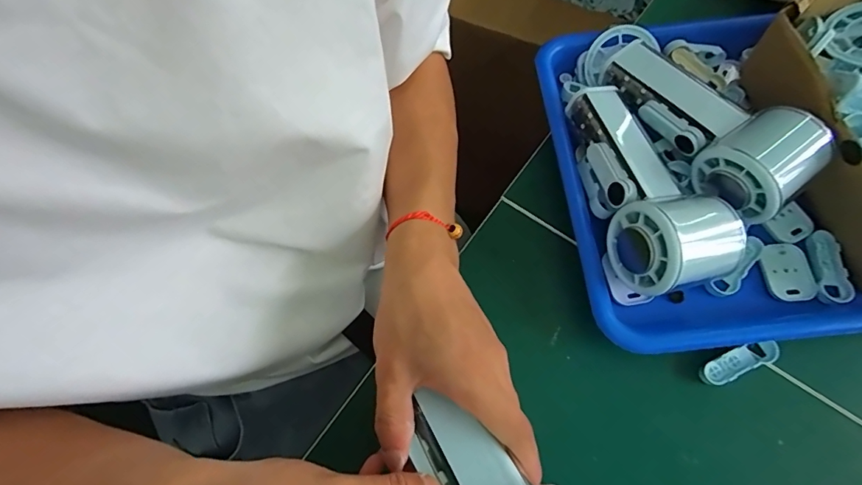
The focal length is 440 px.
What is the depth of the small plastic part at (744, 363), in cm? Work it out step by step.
Endpoints: (701, 379), (778, 345)
Actual size: about 5.3 cm
Size in the image = sqrt((778 - 701)^2 + (379 - 345)^2) = 84 px
Distance = focal length * actual size / size in the image = 440 * 5.3 / 84 = 27.8 cm
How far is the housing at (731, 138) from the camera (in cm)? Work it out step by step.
Endpoints: (607, 65), (804, 184)
Actual size: about 15.8 cm
Size in the image = sqrt((804 - 607)^2 + (184 - 65)^2) = 230 px
Distance = focal length * actual size / size in the image = 440 * 15.8 / 230 = 30.2 cm
